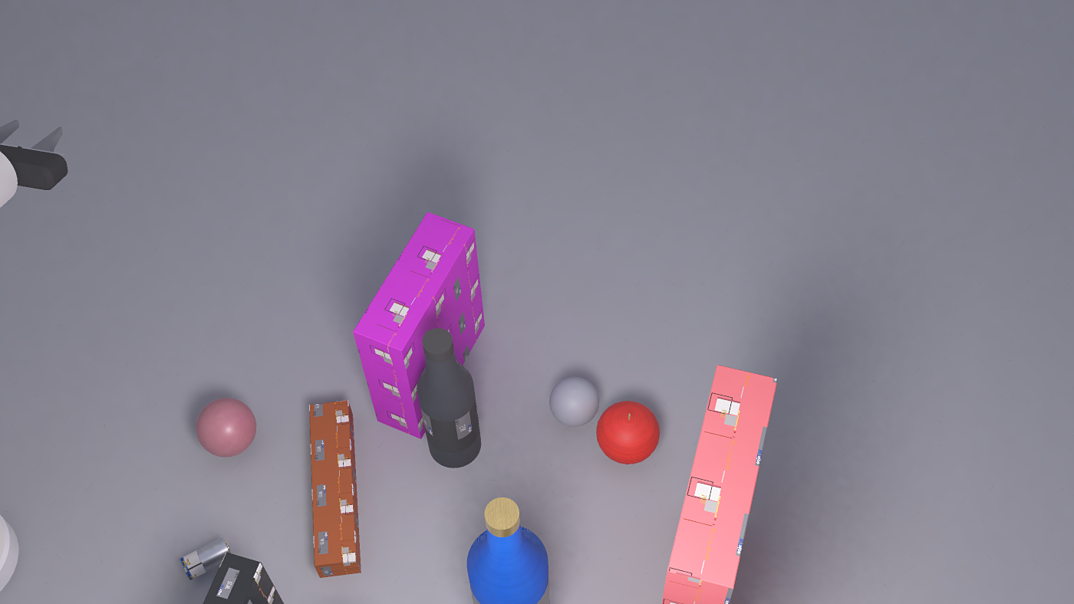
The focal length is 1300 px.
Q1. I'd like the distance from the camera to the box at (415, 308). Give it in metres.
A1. Around 1.34 m

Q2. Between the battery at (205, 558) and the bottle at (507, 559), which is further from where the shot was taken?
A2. The battery

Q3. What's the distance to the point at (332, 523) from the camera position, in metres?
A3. Around 1.39 m

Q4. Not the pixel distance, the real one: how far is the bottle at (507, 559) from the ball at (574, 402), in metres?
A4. Around 0.32 m

